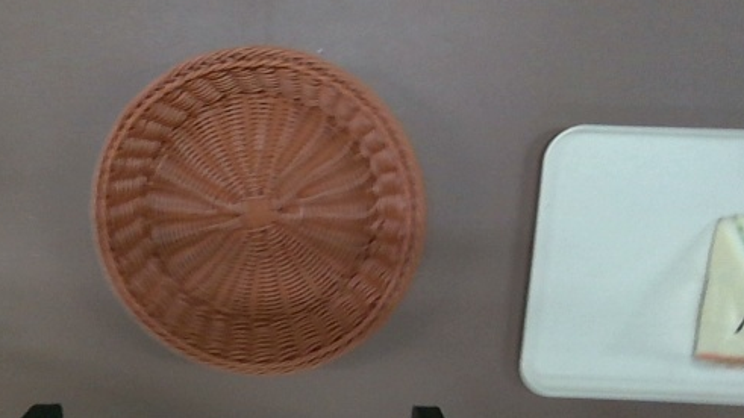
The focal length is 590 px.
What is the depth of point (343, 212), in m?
0.552
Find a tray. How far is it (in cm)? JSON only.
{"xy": [615, 264], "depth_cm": 56.0}
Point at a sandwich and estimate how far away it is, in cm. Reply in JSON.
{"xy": [734, 311], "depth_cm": 52.5}
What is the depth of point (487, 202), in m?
0.557
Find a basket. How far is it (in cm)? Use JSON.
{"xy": [256, 208], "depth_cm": 55.4}
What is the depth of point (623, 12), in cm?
52.0
